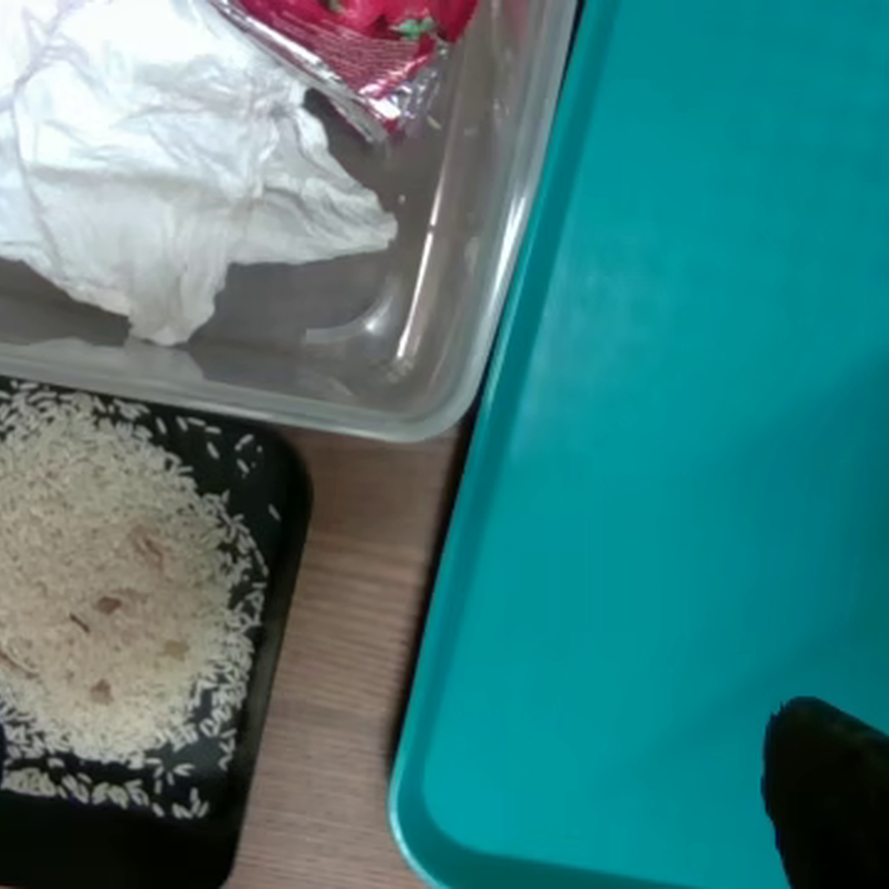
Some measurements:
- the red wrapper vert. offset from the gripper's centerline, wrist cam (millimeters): up: 74
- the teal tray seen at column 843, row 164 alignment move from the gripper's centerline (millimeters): right: 174, then up: 36
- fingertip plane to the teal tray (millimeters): 250
